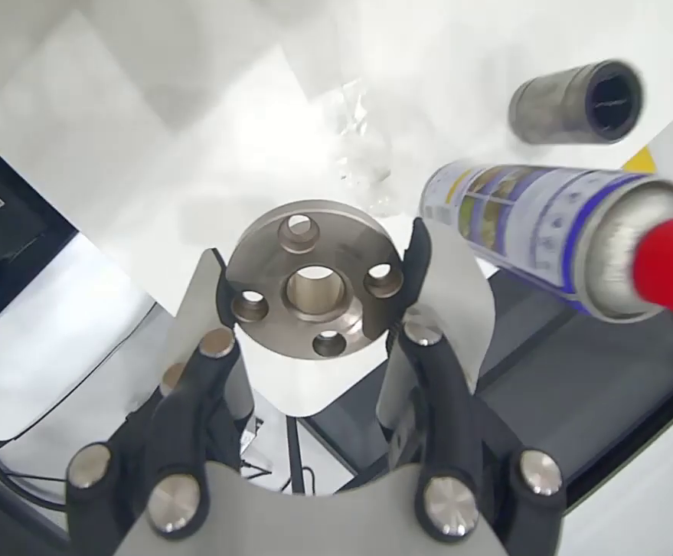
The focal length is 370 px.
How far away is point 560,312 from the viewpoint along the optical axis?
61.0cm

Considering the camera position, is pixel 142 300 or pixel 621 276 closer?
pixel 621 276

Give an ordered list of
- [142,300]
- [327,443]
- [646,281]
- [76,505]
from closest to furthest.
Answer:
[76,505], [646,281], [142,300], [327,443]

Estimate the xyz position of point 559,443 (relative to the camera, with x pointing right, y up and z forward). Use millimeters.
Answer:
(418, -316, 702)

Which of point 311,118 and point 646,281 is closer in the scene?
point 646,281

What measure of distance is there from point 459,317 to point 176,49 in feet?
0.826

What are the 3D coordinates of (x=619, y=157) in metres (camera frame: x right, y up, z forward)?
(0.248, 0.105, 0.311)

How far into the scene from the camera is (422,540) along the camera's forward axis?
5.5cm

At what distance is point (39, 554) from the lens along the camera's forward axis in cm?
91.4

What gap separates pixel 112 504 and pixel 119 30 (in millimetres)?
274

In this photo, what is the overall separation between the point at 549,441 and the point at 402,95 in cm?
70.9

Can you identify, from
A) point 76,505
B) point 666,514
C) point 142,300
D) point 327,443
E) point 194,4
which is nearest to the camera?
point 76,505

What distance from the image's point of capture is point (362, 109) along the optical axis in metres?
0.261

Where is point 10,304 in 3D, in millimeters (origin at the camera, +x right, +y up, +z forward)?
(-454, -39, 475)

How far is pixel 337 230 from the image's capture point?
0.360ft

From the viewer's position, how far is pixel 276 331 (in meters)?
0.122

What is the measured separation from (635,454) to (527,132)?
0.799 m

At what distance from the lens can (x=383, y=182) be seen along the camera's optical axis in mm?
281

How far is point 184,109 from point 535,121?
0.250 metres

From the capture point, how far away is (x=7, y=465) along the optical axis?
0.885m

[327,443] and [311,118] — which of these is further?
[327,443]

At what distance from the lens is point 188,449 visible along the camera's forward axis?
0.220ft

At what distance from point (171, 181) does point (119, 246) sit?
6.3 cm
